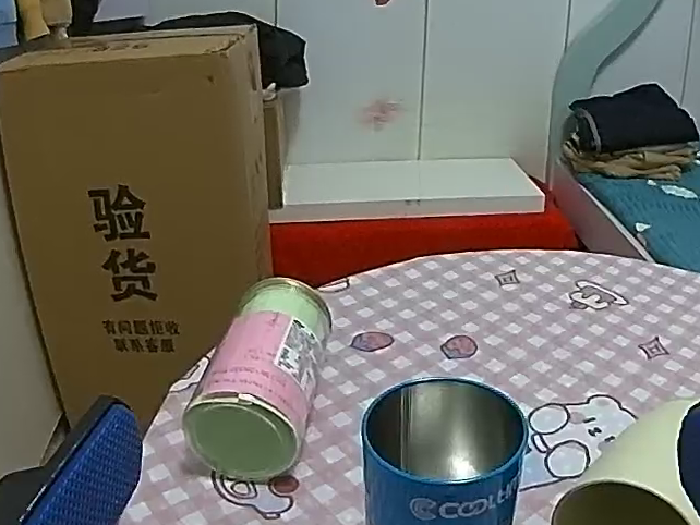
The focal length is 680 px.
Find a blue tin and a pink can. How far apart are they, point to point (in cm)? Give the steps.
Blue tin: pixel (443, 521), depth: about 23.7 cm
Pink can: pixel (256, 379), depth: about 36.2 cm
Offset in the image plane: about 10.0 cm
Depth offset = 36.2 - 23.7 = 12.5 cm
Distance = sqrt(offset in the image plane^2 + depth offset^2) = sqrt(10.0^2 + 12.5^2) = 16.0 cm
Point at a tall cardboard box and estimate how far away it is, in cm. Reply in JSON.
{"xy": [139, 205], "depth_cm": 110.3}
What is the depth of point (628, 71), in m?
1.864
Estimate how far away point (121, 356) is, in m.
1.218
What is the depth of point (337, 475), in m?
0.379
